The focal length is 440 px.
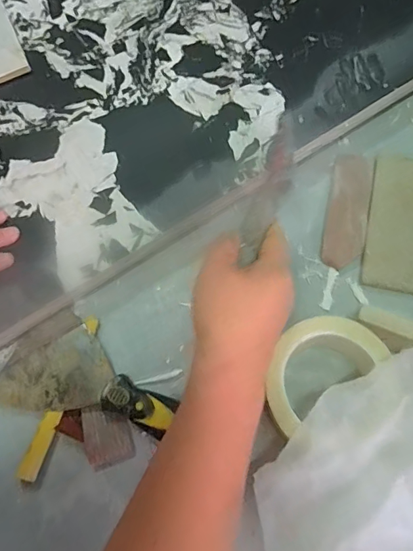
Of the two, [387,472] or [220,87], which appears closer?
[387,472]

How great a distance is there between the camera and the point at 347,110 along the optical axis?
448mm

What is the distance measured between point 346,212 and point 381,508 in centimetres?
26.4

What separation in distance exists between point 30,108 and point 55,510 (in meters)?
0.406

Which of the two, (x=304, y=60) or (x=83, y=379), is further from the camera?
(x=304, y=60)

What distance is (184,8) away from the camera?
0.530 meters

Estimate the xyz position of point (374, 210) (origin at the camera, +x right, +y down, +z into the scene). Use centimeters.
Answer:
(17.1, -6.6, 43.1)

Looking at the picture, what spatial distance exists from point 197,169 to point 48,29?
0.940 feet

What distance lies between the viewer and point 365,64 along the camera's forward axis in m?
0.465

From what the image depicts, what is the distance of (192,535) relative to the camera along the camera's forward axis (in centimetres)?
24.9

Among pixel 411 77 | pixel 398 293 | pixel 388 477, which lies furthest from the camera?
pixel 411 77

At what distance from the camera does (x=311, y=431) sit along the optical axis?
31.6 cm

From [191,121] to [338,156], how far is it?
16.5 centimetres

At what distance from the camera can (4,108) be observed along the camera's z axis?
0.502 metres

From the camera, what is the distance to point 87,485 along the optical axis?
38.3 cm

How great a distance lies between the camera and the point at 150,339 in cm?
42.9

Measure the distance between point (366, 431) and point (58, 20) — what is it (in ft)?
1.877

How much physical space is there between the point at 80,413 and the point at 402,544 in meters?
0.274

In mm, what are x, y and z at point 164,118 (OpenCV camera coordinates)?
(-45, -170, 473)

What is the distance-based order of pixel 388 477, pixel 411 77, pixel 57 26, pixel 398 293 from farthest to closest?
pixel 57 26
pixel 411 77
pixel 398 293
pixel 388 477

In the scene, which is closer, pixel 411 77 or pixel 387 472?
pixel 387 472

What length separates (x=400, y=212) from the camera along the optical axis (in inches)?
16.83

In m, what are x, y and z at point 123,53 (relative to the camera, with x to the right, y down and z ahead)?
(-0.097, -0.261, 0.514)
